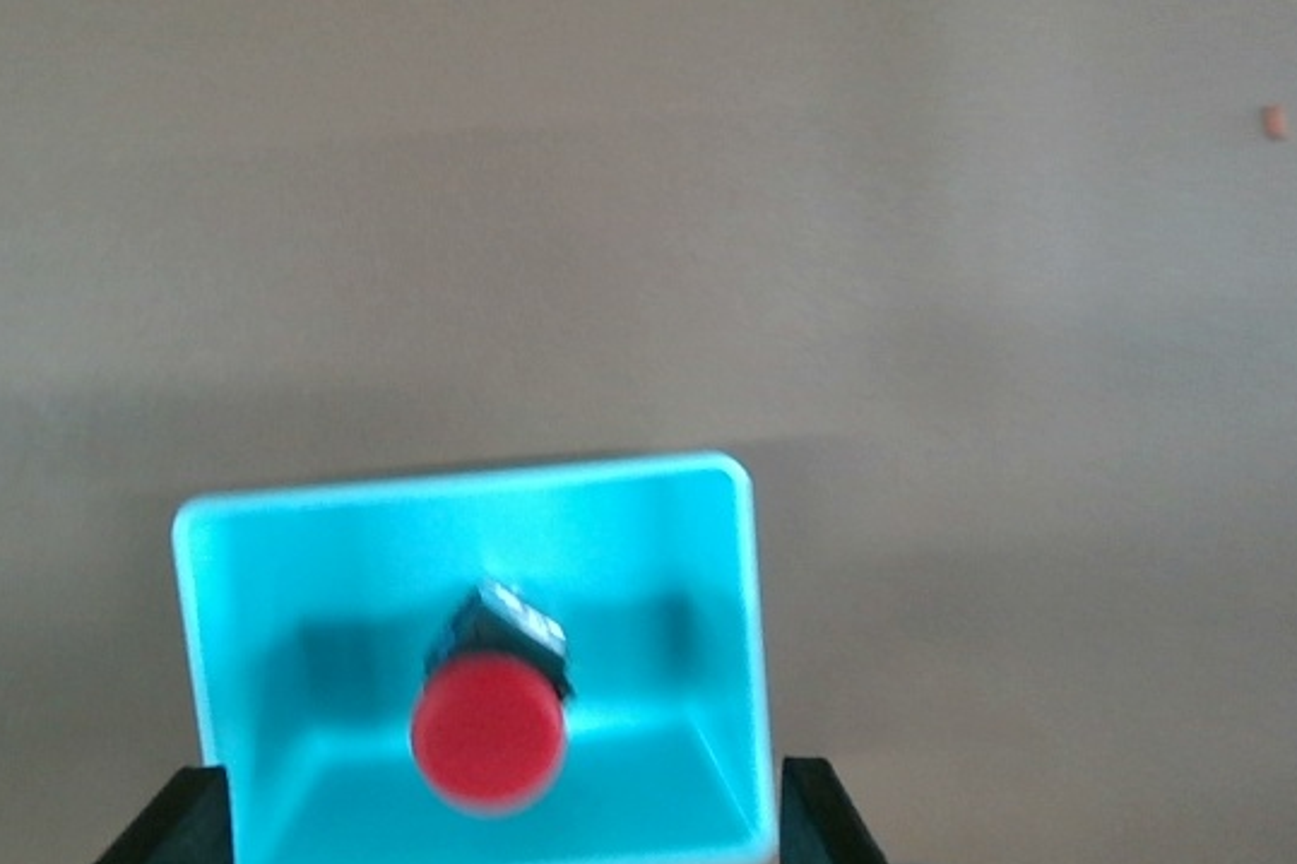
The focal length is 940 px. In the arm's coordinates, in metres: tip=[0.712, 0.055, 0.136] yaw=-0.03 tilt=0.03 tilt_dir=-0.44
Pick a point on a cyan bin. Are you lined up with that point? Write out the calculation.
Cyan bin: pixel (227, 636)
Spot straight below the gripper: (528, 573)
Gap right in the picture ≈ -0.081 m
Gap up in the picture ≈ -0.001 m
Picture right, in the arm's axes = (cos(yaw), sin(yaw)) = (cos(-0.03), sin(-0.03)) = (1.000, -0.030)
Picture up, in the arm's axes = (-sin(yaw), cos(yaw)) = (0.030, 1.000)
Move = gap right · picture right + gap up · picture up = -0.081 · (1.000, -0.030) + (-0.001) · (0.030, 1.000) = (-0.081, 0.001) m
New position = tip + move = (0.712, 0.055) + (-0.081, 0.001) = (0.631, 0.056) m
Length of the move = √((-0.081)² + 0.001²) = 0.081 m
Lined up (within 0.02 m)? 0.081 ≥ 0.02, so no
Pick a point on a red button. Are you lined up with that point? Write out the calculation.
Red button: pixel (489, 725)
Spot straight below the gripper: (528, 573)
Gap right in the picture ≈ -0.008 m
Gap up in the picture ≈ -0.019 m
Picture right, in the arm's axes = (cos(yaw), sin(yaw)) = (cos(-0.03), sin(-0.03)) = (1.000, -0.030)
Picture up, in the arm's axes = (-sin(yaw), cos(yaw)) = (0.030, 1.000)
Move = gap right · picture right + gap up · picture up = -0.008 · (1.000, -0.030) + (-0.019) · (0.030, 1.000) = (-0.009, -0.019) m
New position = tip + move = (0.712, 0.055) + (-0.009, -0.019) = (0.703, 0.036) m
Length of the move = √((-0.009)² + (-0.019)²) = 0.021 m
Lined up (within 0.02 m)? 0.021 ≥ 0.02, so no
